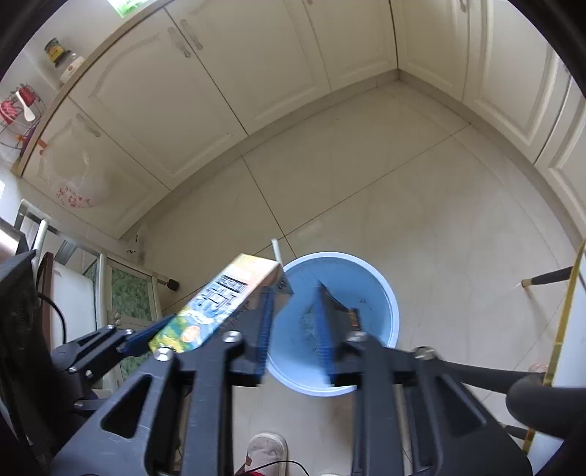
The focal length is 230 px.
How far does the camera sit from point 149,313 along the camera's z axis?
0.623 metres

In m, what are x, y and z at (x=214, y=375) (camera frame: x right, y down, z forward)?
(-0.025, 0.045, 0.061)

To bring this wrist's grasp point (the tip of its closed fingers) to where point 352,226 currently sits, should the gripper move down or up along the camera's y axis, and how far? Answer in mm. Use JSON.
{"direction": "up", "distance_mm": 64}

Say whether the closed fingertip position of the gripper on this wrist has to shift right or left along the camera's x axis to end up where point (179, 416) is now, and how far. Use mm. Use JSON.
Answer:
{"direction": "left", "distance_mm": 42}

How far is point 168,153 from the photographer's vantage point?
29.94 inches

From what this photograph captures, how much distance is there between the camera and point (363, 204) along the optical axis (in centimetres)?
67.0

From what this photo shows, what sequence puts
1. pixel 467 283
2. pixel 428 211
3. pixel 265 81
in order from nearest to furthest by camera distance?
pixel 467 283
pixel 428 211
pixel 265 81

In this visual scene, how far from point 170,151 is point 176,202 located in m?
0.265

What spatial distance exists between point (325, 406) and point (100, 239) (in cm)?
117.1

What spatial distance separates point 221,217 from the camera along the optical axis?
0.822 meters

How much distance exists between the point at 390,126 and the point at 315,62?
1.311 feet

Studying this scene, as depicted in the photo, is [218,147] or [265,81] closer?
[265,81]

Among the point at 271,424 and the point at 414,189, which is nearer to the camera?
the point at 271,424

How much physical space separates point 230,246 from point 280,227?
0.187 m

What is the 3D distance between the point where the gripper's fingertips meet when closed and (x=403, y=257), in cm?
53.6

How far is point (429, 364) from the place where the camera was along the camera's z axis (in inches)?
2.50

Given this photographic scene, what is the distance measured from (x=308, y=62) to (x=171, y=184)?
0.768 metres

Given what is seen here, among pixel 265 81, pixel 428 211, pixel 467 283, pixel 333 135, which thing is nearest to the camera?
pixel 467 283

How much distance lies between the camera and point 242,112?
2.545ft

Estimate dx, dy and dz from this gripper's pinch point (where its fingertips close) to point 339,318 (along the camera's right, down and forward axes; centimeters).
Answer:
(2.2, 0.3, -2.9)

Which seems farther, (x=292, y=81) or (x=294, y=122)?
(x=294, y=122)

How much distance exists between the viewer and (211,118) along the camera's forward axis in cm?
73.7

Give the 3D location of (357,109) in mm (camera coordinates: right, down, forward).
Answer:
(299, -565, 866)

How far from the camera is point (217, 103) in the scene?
0.698 m

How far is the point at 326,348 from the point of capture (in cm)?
8.2

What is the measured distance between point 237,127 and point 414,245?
774mm

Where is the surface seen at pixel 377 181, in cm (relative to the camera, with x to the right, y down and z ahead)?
(28.2, -17.8, 68.7)
